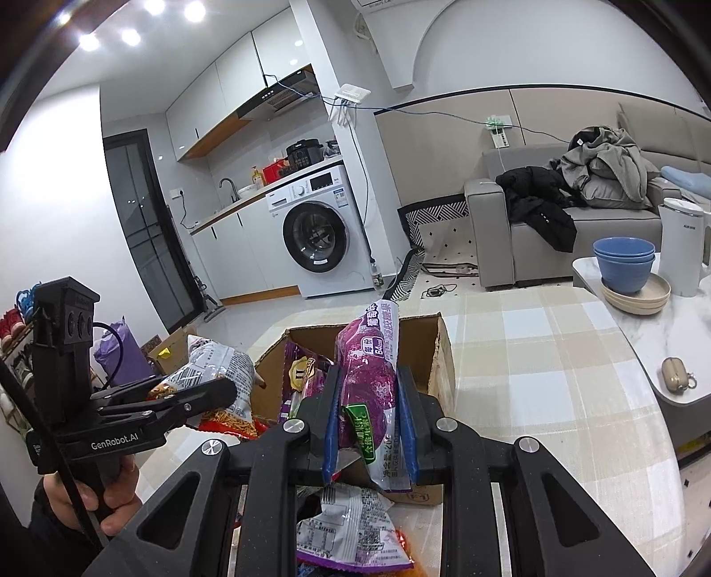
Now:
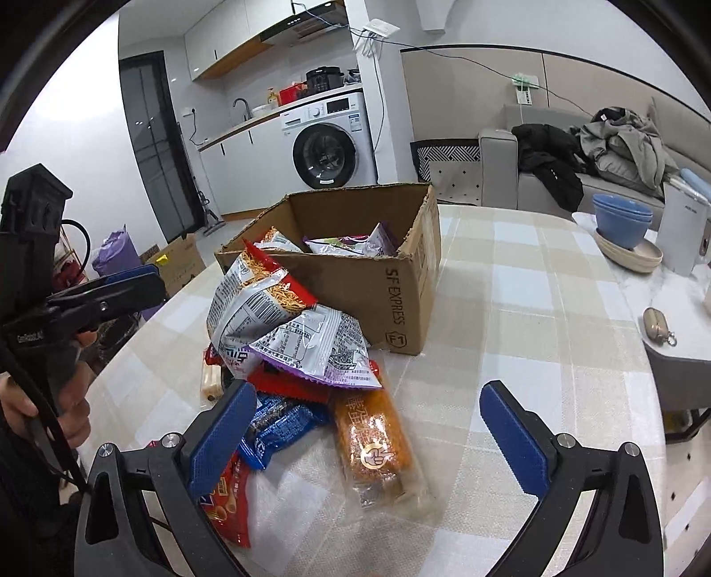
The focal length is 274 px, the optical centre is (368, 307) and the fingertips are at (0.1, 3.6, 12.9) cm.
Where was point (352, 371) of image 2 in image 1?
[381, 552]
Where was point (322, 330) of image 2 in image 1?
[345, 523]
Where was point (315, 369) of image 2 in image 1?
[346, 558]
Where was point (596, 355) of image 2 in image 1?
[619, 458]
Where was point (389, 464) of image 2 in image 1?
out of view
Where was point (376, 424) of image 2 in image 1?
out of view
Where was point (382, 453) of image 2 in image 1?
out of view
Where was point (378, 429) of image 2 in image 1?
out of view
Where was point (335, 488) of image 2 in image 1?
out of view
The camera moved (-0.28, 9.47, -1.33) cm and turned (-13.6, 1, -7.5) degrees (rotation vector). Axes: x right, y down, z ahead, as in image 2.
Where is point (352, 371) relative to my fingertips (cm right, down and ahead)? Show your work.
Match in image 1: (381, 552)
Lens distortion: too large to triangulate
Depth ≈ 18.9 cm
Right of the camera = (x − centre x) × depth / focal length = (352 − 368) × 18.9 / 274 = -1.1 cm
Down from the camera = (y − centre y) × depth / focal length = (371 − 307) × 18.9 / 274 = 4.4 cm
Offset = (right, down, depth) − fingertips = (-1.1, 4.4, 18.9) − (0.1, 3.6, 12.9) = (-1.2, 0.8, 6.0) cm
Between the fingers? no
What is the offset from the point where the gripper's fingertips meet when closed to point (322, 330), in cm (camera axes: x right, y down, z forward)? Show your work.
Match in image 1: (345, 523)
Lens distortion: too large to triangulate
Depth ≈ 19.5 cm
Right of the camera = (x − centre x) × depth / focal length = (322 − 368) × 19.5 / 274 = -3.3 cm
Down from the camera = (y − centre y) × depth / focal length = (330 − 307) × 19.5 / 274 = 1.6 cm
Offset = (right, down, depth) − fingertips = (-3.3, 1.6, 19.5) − (0.1, 3.6, 12.9) = (-3.4, -2.0, 6.6) cm
Between the fingers? no
